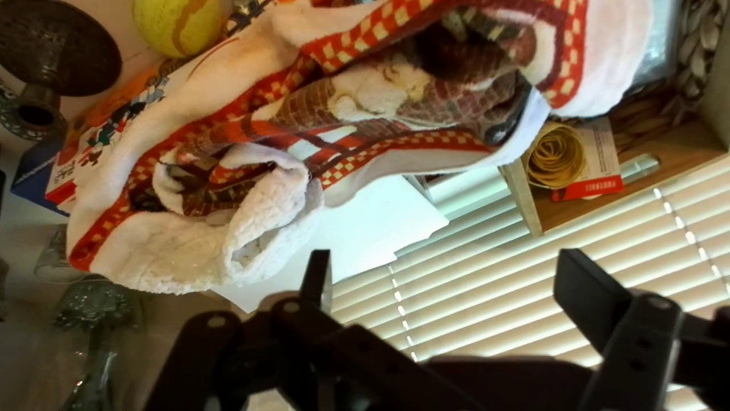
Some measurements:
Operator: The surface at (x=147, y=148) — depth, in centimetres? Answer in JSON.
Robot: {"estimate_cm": 30}
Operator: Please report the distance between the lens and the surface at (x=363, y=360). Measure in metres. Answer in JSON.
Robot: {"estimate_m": 0.09}
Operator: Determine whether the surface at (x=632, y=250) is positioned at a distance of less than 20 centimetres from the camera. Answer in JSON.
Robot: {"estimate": false}
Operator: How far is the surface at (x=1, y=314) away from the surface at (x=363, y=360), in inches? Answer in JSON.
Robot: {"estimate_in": 25}
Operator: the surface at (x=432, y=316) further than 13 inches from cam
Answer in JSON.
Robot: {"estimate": true}
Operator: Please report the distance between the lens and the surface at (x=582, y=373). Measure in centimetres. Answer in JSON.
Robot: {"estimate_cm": 9}
